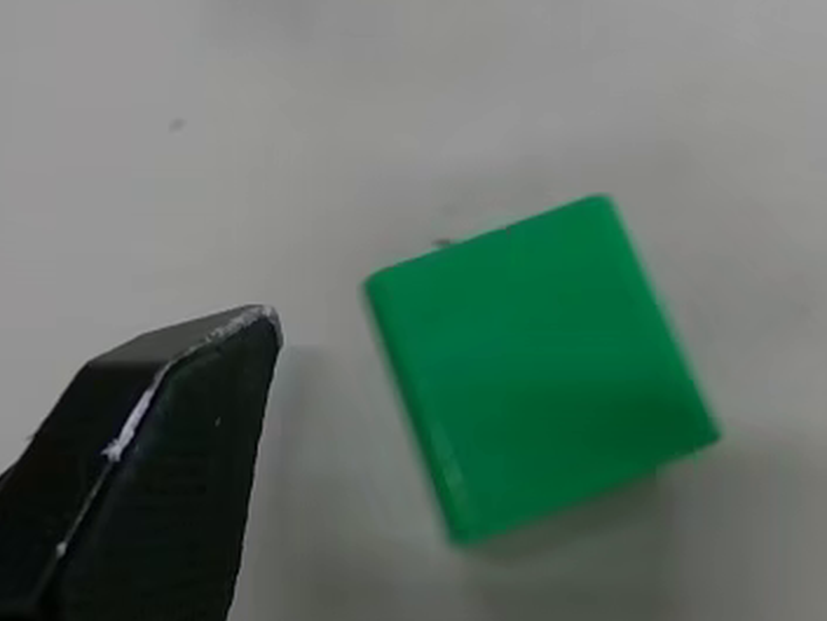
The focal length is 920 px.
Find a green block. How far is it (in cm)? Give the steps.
Position in the image: (540, 371)
Edge pixels: (492, 232), (589, 499)
Span in the image = sqrt((589 - 492)^2 + (499 - 232)^2) = 284 px
Real span: about 3.0 cm
Depth = focal length * real span / span in the image = 920 * 3.0 / 284 = 9.7 cm
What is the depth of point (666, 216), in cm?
11.5
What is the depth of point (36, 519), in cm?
5.9
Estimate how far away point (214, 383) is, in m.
0.080
